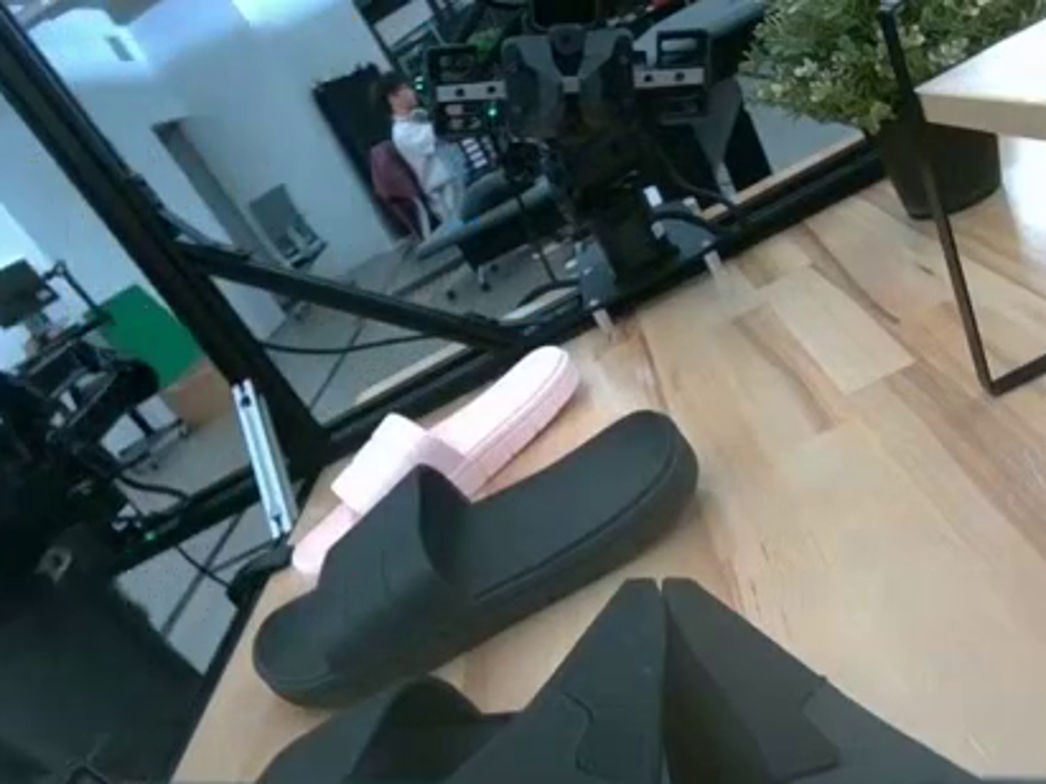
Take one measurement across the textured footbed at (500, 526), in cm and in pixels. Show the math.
Real size ≈ 26.7 cm
Opposite edges: (255, 665), (676, 427)
Apparent size = √((676 - 255)² + (665 - 427)²) = 484 px
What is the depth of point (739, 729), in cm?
6.8
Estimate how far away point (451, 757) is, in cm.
31.0
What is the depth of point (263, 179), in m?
5.025
